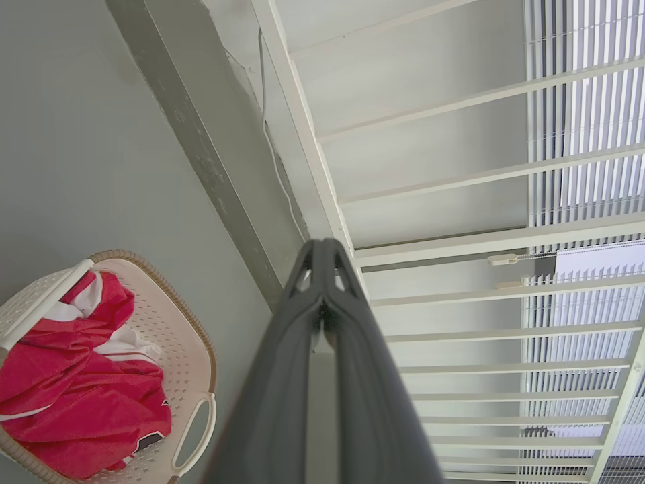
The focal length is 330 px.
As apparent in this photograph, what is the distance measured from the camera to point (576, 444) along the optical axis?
1.245 meters

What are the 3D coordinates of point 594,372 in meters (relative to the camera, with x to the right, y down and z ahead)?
(0.925, 0.443, 1.120)

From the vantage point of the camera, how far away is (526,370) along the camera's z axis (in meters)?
1.156

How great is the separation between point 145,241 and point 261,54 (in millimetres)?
509

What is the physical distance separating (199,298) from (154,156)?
30.7 cm

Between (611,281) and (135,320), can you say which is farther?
(611,281)

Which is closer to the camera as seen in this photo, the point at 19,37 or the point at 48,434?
the point at 48,434

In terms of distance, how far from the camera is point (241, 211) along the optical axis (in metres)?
0.787

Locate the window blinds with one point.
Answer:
[605, 114]

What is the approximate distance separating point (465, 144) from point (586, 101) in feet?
0.998

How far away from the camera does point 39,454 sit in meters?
0.333

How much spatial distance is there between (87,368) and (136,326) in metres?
0.093

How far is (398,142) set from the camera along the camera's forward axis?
3.271 ft

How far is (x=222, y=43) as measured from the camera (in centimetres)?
79.3

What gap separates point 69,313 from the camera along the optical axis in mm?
350

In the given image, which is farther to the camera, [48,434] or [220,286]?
[220,286]

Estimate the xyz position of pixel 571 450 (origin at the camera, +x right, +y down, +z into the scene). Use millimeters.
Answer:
(992, 831, 1308)

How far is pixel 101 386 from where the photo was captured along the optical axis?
16.04 inches
